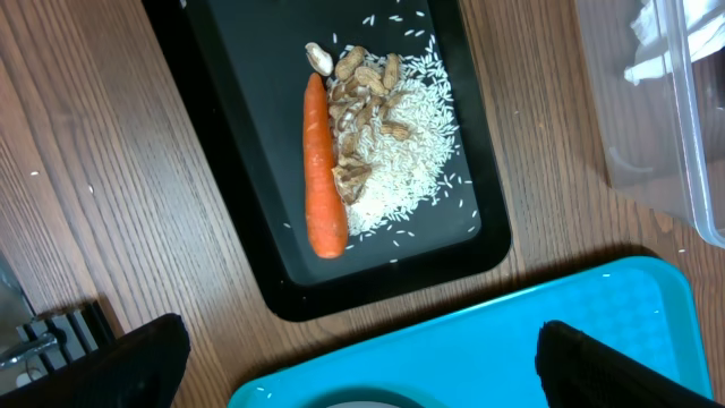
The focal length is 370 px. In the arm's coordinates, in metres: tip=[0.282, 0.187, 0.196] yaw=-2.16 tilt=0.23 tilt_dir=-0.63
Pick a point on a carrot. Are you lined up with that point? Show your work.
Carrot: at (325, 214)
Where the gripper would land: (361, 196)
Gap right in the image ~ -0.026 m
Gap up in the image ~ -0.012 m
Image right, in the arm's axes = (cos(yaw), sin(yaw)) = (cos(-2.16), sin(-2.16)) = (-0.556, -0.831)
Image up, in the arm's axes = (-sin(yaw), cos(yaw)) = (0.831, -0.556)
Move = gap right * image right + gap up * image up = -0.026 * (-0.556, -0.831) + (-0.012) * (0.831, -0.556) = (0.004, 0.028) m
Goal = tip + move = (0.282, 0.187) + (0.004, 0.028) = (0.286, 0.215) m
Distance to move = sqrt(0.004**2 + 0.028**2) = 0.028 m
Lined up (within 0.02 m)? 0.028 >= 0.02, so no
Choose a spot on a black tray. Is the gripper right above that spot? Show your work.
Black tray: at (228, 39)
Where the gripper would land: (361, 196)
Gap right in the image ~ -0.097 m
Gap up in the image ~ 0.112 m
Image right, in the arm's axes = (cos(yaw), sin(yaw)) = (cos(-2.16), sin(-2.16)) = (-0.556, -0.831)
Image up, in the arm's axes = (-sin(yaw), cos(yaw)) = (0.831, -0.556)
Move = gap right * image right + gap up * image up = -0.097 * (-0.556, -0.831) + 0.112 * (0.831, -0.556) = (0.147, 0.018) m
Goal = tip + move = (0.282, 0.187) + (0.147, 0.018) = (0.429, 0.205) m
Distance to move = sqrt(0.147**2 + 0.018**2) = 0.148 m
Lined up (within 0.02 m)? 0.148 >= 0.02, so no
